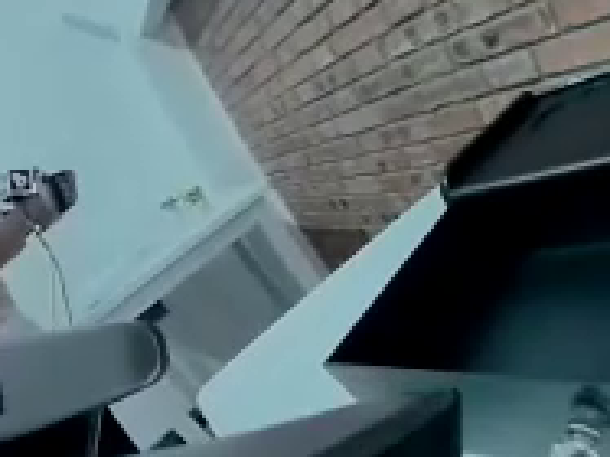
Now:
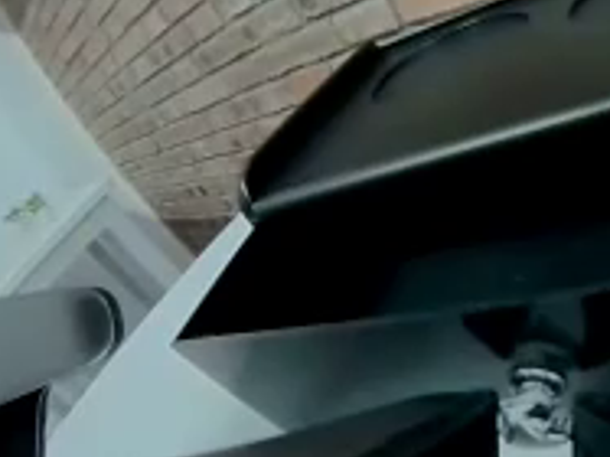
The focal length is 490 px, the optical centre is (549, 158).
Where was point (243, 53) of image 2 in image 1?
[399, 89]
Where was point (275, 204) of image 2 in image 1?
[466, 193]
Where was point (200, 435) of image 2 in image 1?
hidden
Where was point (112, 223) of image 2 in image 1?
[264, 221]
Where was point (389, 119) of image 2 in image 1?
[547, 145]
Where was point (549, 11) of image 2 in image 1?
out of view
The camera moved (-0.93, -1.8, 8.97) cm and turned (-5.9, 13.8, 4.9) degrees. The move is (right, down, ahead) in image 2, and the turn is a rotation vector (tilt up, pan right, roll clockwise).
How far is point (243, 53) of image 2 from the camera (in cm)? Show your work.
Match in image 1: (399, 89)
Lens distortion: too large to triangulate
Depth by eye ≈ 76.4 cm
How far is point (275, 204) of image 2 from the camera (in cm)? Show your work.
Match in image 1: (466, 193)
Lens distortion: too large to triangulate
Depth by eye ≈ 17.0 cm
